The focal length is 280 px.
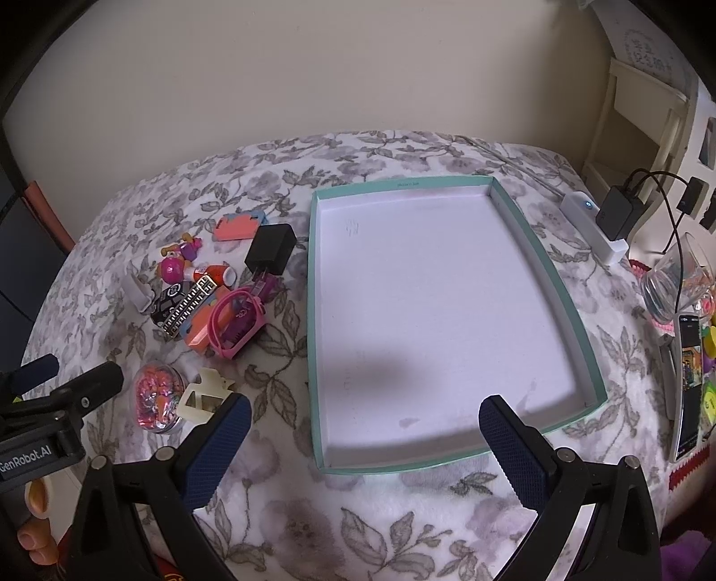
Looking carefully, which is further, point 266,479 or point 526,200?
point 526,200

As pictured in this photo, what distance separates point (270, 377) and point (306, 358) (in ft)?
0.12

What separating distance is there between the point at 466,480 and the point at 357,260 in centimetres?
22.3

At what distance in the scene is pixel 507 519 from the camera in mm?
142

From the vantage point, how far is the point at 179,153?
51.1cm

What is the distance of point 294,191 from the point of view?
14.14 inches

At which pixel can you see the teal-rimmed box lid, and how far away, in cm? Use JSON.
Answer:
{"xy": [555, 286], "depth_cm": 21.8}

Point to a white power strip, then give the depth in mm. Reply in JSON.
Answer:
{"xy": [590, 228], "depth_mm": 258}

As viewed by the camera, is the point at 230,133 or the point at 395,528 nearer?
the point at 395,528

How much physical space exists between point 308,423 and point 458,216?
0.27 m

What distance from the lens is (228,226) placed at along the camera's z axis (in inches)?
12.13

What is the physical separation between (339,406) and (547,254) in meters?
0.24

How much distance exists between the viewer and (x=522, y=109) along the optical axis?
0.36 metres

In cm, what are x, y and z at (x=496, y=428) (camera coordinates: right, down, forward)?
(5.0, 4.3, 8.9)

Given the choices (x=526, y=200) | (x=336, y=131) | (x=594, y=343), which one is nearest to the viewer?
(x=594, y=343)

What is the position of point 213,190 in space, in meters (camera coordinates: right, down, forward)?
(-0.263, -0.219, 0.398)

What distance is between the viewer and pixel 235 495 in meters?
0.17

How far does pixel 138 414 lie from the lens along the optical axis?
0.617 ft

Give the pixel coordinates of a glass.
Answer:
(675, 286)

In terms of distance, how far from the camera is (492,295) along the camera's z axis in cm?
24.1
